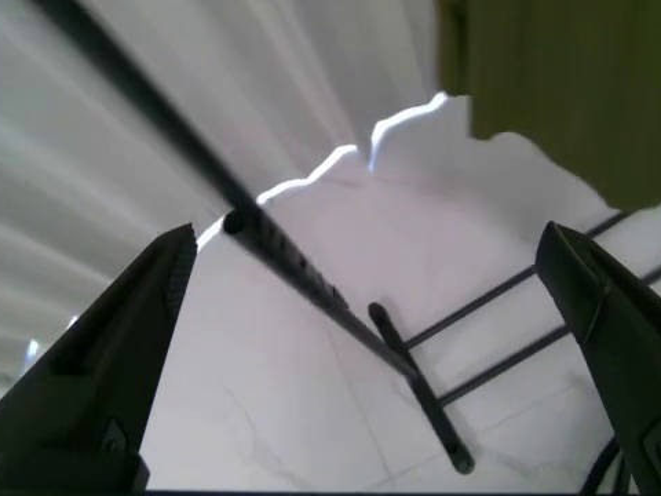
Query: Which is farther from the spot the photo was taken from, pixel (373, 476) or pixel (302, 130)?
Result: pixel (302, 130)
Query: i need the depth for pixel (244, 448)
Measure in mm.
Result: 1055
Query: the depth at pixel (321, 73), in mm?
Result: 1058
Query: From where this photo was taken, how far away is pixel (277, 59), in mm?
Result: 1013
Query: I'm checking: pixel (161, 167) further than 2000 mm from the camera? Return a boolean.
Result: False
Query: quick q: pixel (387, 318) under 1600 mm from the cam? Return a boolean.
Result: True
